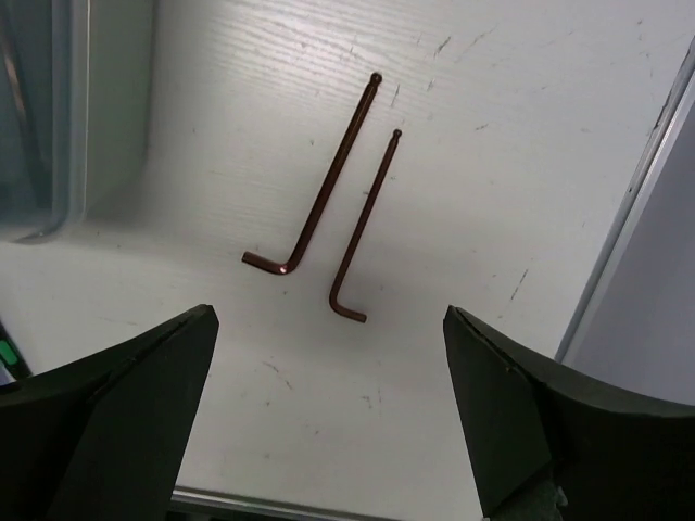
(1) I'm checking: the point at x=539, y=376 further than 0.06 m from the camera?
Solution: yes
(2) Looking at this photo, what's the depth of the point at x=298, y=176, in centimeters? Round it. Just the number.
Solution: 30
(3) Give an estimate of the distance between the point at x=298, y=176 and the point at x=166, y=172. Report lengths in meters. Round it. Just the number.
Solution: 0.09
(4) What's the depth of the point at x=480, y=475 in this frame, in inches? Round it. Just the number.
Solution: 4
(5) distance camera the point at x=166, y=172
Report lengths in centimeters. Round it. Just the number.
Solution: 30
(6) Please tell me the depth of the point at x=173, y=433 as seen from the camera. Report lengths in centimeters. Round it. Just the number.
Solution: 11
